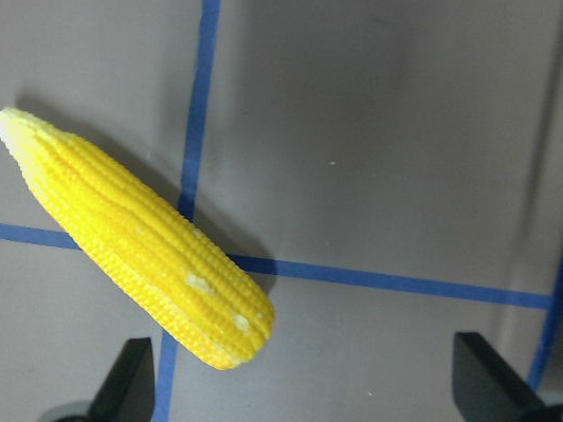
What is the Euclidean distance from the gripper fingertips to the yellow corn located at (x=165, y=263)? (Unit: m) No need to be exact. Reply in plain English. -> approx 0.12 m
